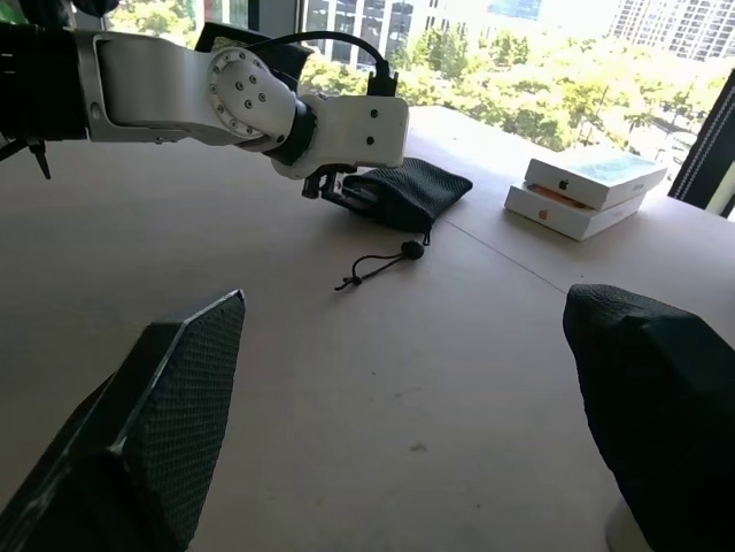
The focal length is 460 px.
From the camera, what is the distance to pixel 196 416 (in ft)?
0.24

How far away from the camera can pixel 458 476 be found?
0.687ft

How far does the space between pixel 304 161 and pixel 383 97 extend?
7.1cm

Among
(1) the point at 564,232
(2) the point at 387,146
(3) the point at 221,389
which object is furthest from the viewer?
(1) the point at 564,232

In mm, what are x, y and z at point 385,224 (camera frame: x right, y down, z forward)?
(22, -50, 440)

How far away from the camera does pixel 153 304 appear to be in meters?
0.29

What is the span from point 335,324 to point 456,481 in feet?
0.41

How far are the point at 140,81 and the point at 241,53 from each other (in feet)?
0.21

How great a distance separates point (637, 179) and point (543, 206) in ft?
0.42

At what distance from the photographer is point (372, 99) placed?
31.3 centimetres

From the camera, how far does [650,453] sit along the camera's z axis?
0.07 meters

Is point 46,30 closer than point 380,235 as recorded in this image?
Yes

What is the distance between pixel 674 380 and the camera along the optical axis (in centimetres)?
6.3

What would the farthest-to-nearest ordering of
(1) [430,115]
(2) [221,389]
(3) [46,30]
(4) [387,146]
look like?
(1) [430,115]
(4) [387,146]
(3) [46,30]
(2) [221,389]

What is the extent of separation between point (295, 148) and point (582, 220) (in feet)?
1.02

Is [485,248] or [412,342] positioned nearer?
[412,342]

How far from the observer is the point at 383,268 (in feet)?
1.20

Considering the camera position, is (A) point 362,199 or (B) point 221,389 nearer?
(B) point 221,389

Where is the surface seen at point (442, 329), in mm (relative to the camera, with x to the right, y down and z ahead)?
(54, 36, 307)

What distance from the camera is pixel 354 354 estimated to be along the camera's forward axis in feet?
0.90

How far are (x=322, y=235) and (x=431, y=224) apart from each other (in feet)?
0.34

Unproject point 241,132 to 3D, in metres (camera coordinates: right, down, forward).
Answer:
(-0.076, -0.091, 0.286)

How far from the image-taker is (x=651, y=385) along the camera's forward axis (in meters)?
0.07
